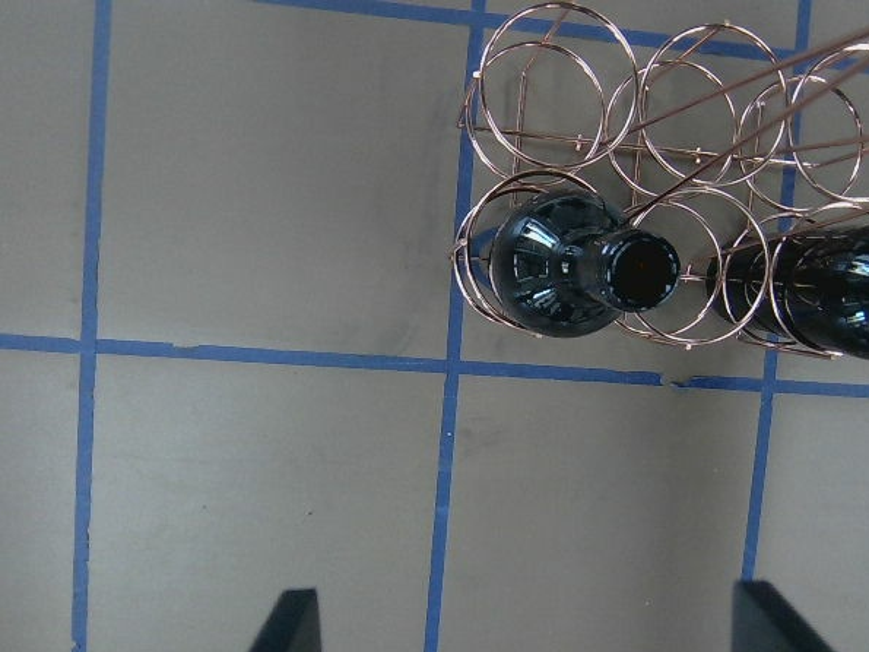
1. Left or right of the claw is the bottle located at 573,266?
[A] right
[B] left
A
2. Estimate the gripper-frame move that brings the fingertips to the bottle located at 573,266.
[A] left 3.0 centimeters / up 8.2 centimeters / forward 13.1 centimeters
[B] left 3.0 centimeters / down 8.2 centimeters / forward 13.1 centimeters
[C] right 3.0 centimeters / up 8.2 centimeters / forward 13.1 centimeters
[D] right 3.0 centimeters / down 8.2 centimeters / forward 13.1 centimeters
C
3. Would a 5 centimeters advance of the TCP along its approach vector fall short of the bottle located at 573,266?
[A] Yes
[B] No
A
